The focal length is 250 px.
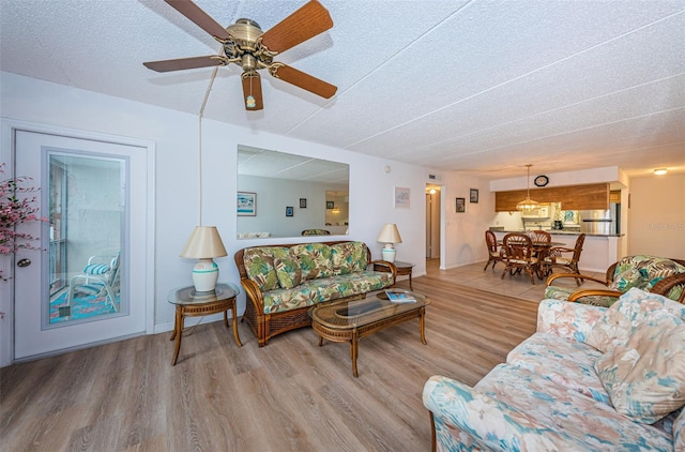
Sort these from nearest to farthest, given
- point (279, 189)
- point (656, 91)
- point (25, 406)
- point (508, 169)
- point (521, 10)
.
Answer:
1. point (521, 10)
2. point (25, 406)
3. point (656, 91)
4. point (279, 189)
5. point (508, 169)

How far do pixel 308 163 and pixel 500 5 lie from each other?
2826mm

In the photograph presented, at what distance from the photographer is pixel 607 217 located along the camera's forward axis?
5.92m

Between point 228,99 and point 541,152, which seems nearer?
point 228,99

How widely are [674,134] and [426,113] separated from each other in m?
3.38

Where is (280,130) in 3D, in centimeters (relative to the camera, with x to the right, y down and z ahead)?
(-80, -124, 326)

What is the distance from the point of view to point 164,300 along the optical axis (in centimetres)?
273

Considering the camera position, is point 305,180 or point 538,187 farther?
point 538,187

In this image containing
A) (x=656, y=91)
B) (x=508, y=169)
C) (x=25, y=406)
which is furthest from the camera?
(x=508, y=169)

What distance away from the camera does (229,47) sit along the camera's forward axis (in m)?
1.35

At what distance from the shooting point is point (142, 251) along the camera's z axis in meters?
2.62

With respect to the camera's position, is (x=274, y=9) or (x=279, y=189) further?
(x=279, y=189)

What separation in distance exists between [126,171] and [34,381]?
1842 mm

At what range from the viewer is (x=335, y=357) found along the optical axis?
2.24m

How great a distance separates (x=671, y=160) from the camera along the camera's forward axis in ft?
15.1

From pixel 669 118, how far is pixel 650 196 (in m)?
5.82

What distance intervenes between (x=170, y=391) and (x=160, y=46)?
240 cm

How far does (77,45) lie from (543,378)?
11.5ft

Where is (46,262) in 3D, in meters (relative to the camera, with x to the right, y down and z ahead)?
(-2.63, 0.33, 2.23)

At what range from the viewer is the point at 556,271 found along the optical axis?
18.8ft

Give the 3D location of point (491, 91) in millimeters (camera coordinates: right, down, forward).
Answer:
(1328, -1195, 2240)

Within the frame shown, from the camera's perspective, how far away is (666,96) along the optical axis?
2.26 metres

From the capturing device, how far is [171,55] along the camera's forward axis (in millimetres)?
1807
